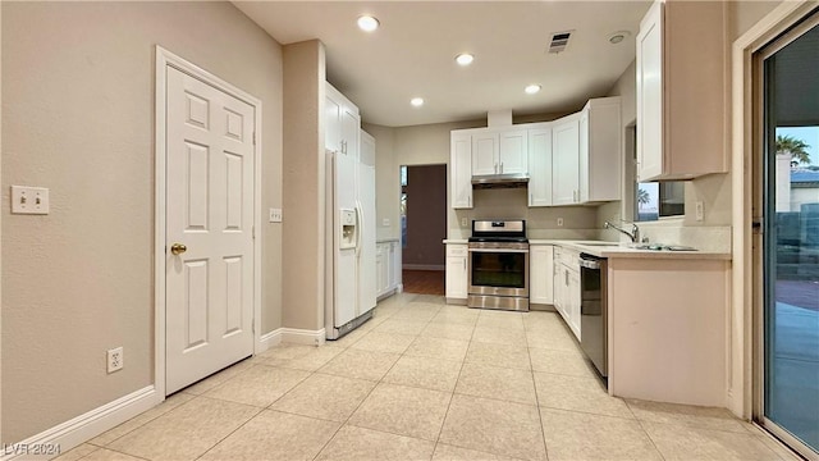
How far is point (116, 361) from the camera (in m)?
1.680
